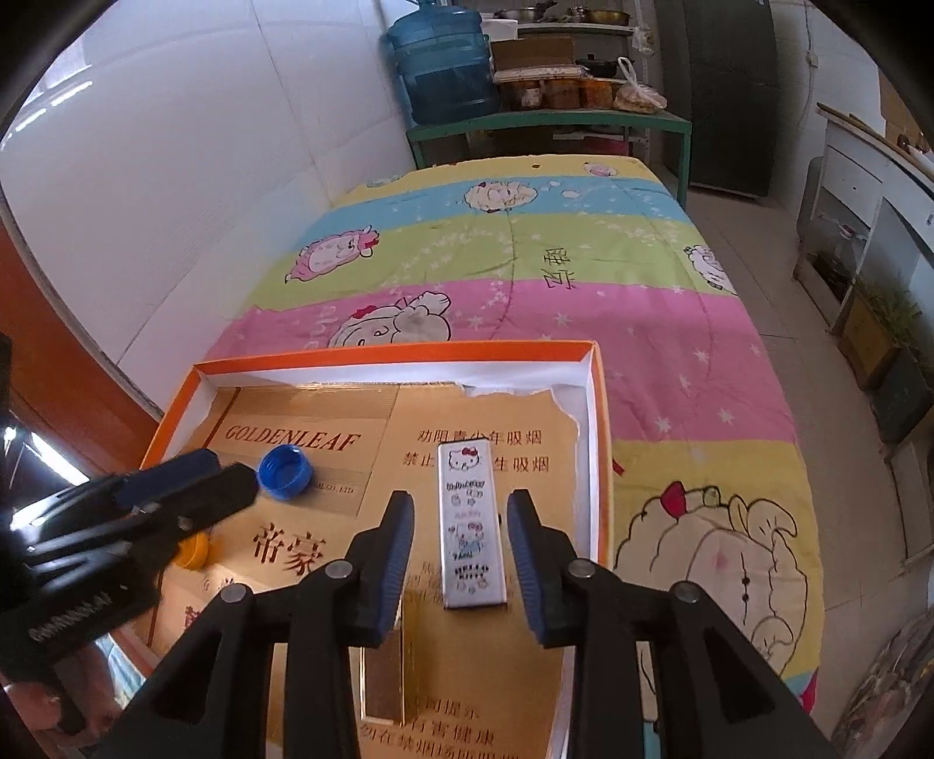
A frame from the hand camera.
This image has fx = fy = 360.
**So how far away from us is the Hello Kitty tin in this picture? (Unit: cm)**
About 13.6 centimeters from the camera.

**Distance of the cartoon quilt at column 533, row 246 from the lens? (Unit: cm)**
Approximately 28.4 centimeters.

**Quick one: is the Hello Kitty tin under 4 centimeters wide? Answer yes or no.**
yes

